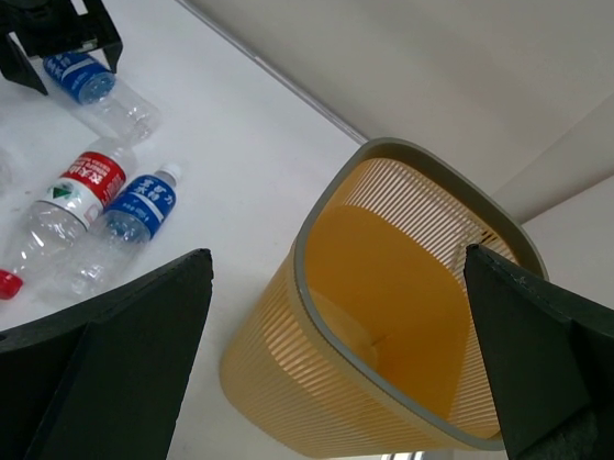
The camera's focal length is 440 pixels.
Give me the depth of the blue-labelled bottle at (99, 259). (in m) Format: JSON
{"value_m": 0.528}
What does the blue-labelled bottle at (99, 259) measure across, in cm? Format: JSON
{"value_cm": 6.3}
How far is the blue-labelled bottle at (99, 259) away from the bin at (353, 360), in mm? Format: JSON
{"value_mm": 395}
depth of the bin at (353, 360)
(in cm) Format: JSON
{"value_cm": 28.8}
